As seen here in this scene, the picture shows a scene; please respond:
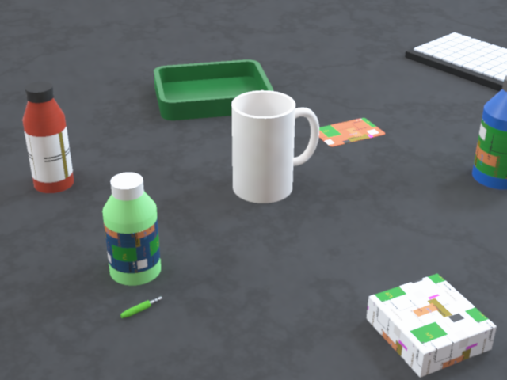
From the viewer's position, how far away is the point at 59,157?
882 mm

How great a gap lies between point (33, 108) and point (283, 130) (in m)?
0.281

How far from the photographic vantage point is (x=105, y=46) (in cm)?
130.2

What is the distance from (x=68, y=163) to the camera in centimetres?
89.9

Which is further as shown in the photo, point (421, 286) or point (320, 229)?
point (320, 229)

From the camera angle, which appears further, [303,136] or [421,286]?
[303,136]

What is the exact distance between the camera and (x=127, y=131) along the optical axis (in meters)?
1.036

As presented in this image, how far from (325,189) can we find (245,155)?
11.5cm

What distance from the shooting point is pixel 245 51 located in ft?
4.206

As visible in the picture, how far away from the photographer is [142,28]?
1378 mm

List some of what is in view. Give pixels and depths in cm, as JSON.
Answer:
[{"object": "bottle", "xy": [131, 232], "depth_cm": 72.2}]

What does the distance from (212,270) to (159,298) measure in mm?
70

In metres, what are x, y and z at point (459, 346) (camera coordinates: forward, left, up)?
(0.654, -0.176, -0.134)

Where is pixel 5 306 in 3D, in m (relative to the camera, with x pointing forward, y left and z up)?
(0.727, 0.236, -0.111)

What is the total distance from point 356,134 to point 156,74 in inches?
12.38

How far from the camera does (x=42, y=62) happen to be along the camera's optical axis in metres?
1.238

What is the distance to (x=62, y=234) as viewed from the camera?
0.829 metres

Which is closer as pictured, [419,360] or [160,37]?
[419,360]
